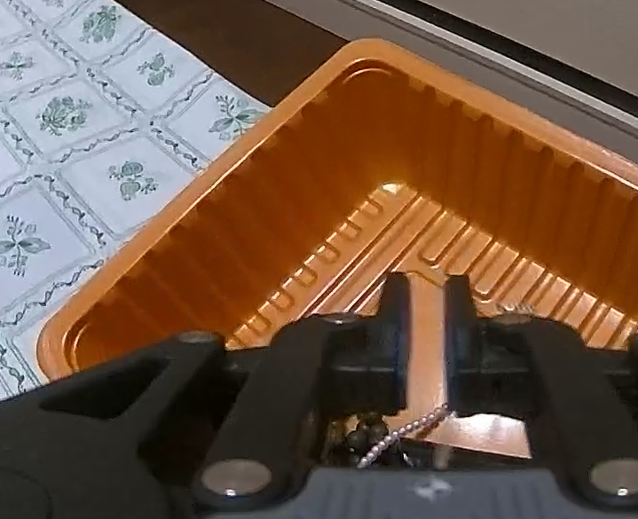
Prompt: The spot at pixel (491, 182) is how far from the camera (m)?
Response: About 0.275 meters.

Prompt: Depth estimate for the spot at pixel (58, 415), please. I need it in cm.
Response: Roughly 7.6 centimeters from the viewpoint.

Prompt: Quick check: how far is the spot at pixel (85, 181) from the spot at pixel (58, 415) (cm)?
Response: Close to 34.4 centimeters.

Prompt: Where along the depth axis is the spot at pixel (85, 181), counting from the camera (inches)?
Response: I'd say 15.5 inches.

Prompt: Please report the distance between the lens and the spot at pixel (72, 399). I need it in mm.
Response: The depth is 83 millimeters.

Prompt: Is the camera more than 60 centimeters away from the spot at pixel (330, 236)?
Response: nope

